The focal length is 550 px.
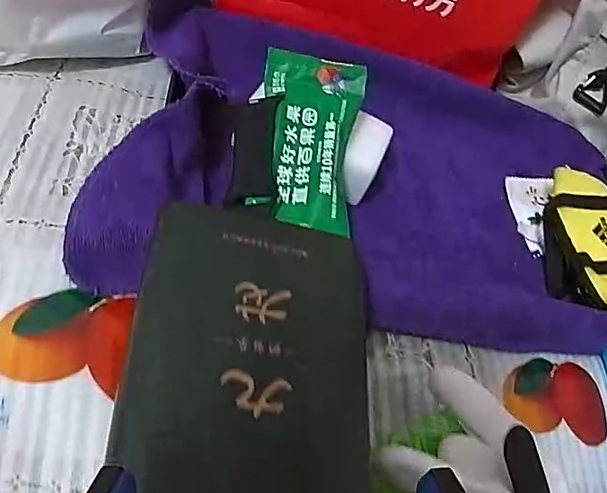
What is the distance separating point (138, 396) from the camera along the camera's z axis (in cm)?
14.5

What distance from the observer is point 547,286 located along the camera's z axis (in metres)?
0.326

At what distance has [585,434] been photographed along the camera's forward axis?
27.0 cm

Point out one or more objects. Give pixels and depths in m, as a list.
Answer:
- purple towel (430,216): 0.329 m
- green packet (313,145): 0.284 m
- dark green box (250,387): 0.157 m
- white block (367,154): 0.298 m
- small yellow bag (601,243): 0.323 m

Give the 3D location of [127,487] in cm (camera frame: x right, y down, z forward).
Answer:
(-3.5, 4.7, 9.9)

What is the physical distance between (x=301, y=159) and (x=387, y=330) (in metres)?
0.096

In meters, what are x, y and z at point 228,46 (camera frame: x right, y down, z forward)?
(-0.048, -0.136, 0.353)

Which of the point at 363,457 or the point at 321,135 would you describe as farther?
the point at 321,135

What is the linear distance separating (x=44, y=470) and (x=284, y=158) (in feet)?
0.606

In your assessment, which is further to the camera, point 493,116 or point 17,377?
point 493,116

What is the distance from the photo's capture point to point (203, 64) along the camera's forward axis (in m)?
0.317

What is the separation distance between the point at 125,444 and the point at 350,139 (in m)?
0.211

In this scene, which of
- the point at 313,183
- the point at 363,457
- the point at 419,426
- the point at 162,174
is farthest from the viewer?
the point at 313,183

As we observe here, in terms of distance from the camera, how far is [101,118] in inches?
11.92

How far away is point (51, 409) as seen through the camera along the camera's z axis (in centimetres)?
19.1

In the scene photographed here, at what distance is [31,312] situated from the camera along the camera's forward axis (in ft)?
0.701

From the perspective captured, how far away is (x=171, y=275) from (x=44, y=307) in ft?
0.269

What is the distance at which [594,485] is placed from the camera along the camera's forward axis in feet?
0.824
